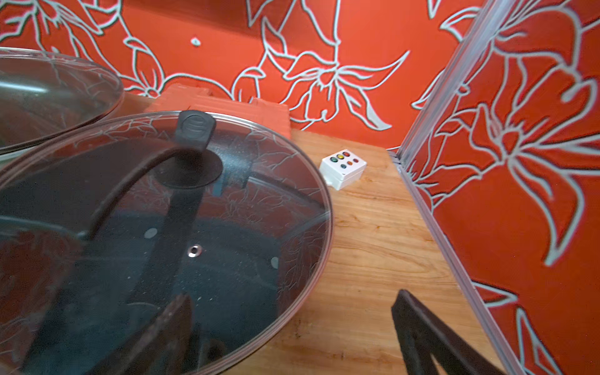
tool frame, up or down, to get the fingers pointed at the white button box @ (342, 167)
down

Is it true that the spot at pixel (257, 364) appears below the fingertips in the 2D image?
yes

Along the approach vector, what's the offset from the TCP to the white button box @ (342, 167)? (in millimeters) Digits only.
313

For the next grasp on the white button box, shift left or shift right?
right

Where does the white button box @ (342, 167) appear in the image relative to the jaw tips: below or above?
above

